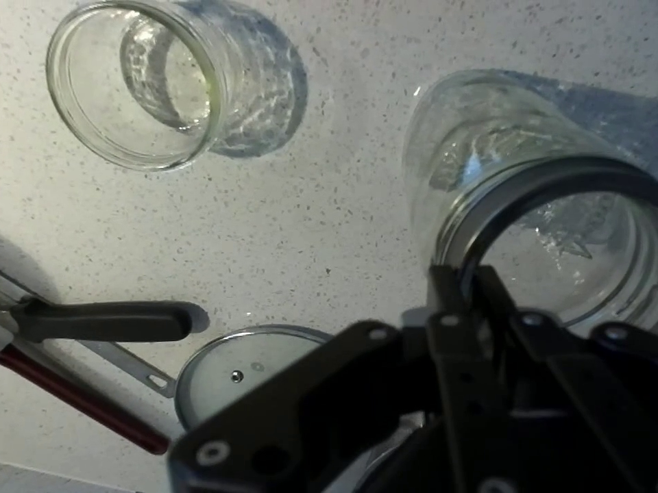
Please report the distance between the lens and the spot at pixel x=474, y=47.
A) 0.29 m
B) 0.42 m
A)
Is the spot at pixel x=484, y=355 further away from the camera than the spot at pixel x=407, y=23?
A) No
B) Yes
A)
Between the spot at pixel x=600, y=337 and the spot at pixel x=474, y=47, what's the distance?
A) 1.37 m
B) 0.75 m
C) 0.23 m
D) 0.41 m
C)
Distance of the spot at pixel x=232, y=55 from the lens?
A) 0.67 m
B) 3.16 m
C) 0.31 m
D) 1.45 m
C)
